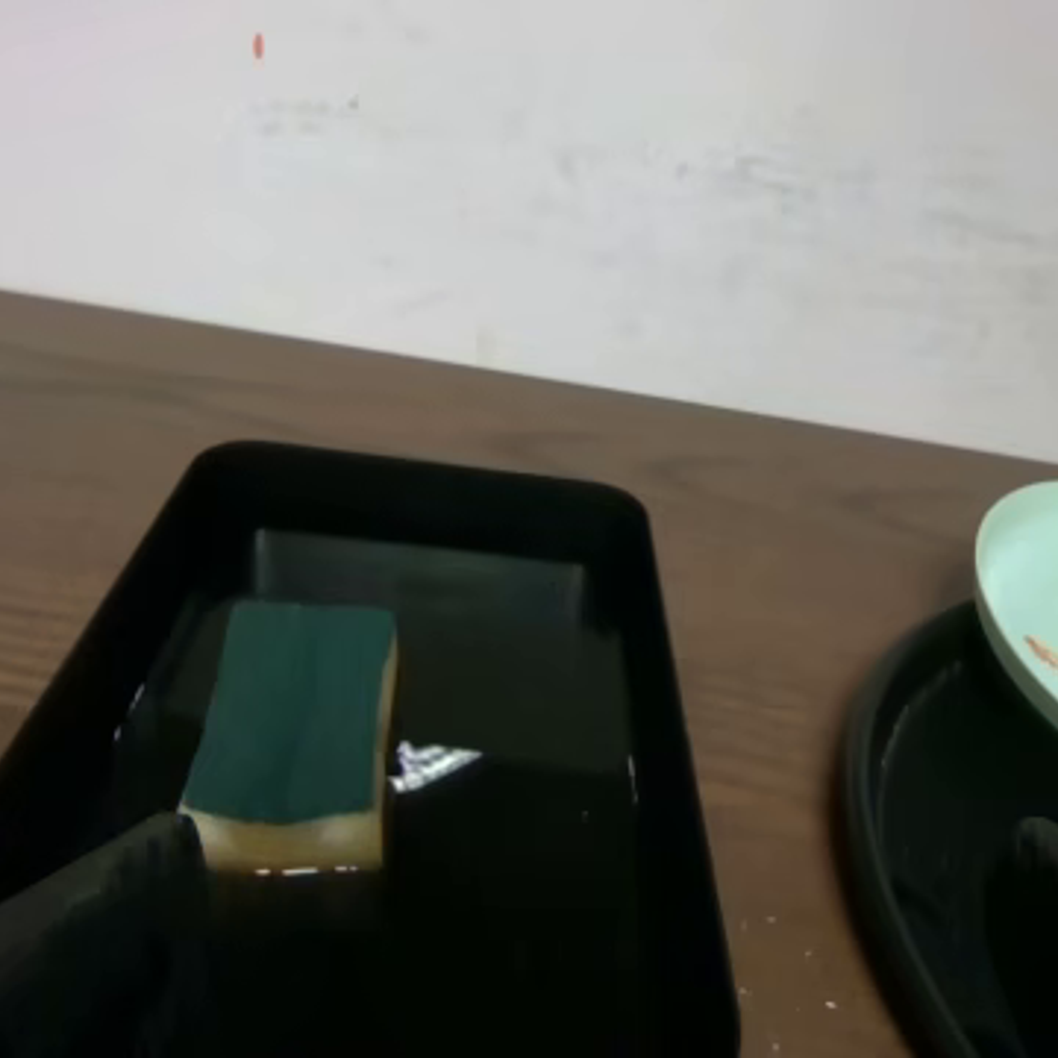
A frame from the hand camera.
Query: Is the sponge wider than a width of 3.2 centimetres? Write 1 for yes and 0 for no.
Result: 1
Query: Toward which side of the image, left or right, must the sponge move to be horizontally centred?
Result: right
